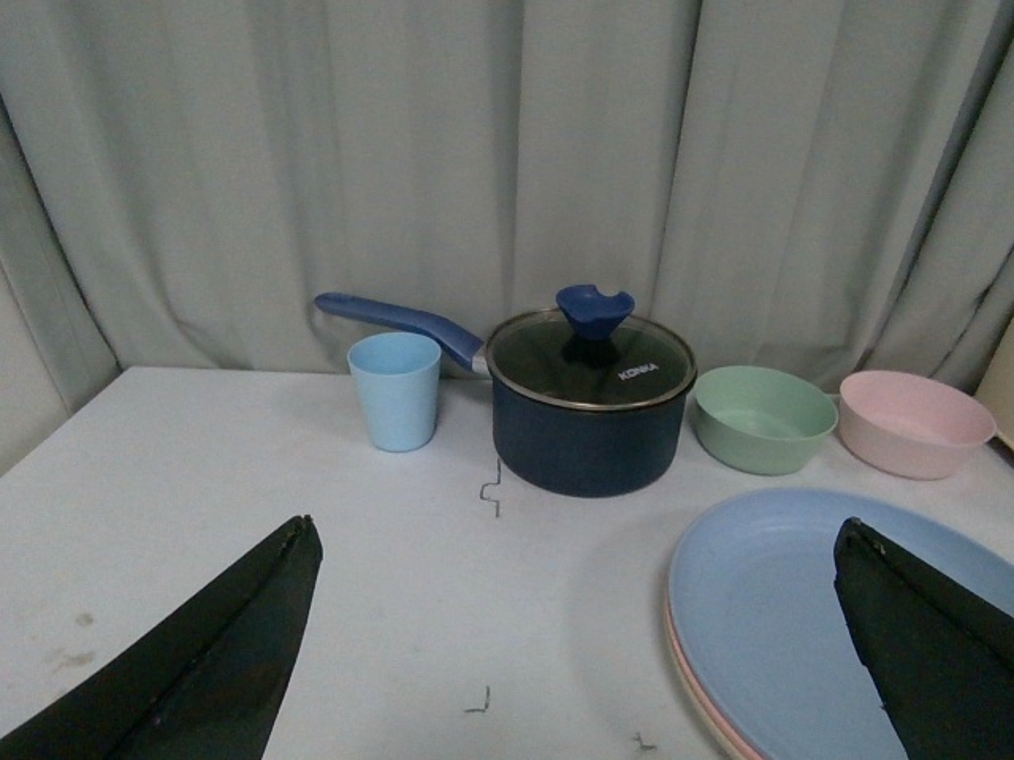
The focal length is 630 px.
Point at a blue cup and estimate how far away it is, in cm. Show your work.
Position in the image: (388, 355)
Opposite edges: (394, 333), (394, 450)
Apparent size = 450 − 333 = 117 px
True size ≈ 10.2 cm
Distance = focal length × true size ÷ apparent size = 630 × 10.2 ÷ 117 = 54.9 cm
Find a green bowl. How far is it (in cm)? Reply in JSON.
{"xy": [762, 420], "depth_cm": 59.7}
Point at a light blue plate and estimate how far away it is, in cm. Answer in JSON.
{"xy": [758, 621], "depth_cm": 39.0}
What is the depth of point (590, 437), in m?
0.465
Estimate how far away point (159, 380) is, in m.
0.647
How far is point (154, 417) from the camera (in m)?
0.589
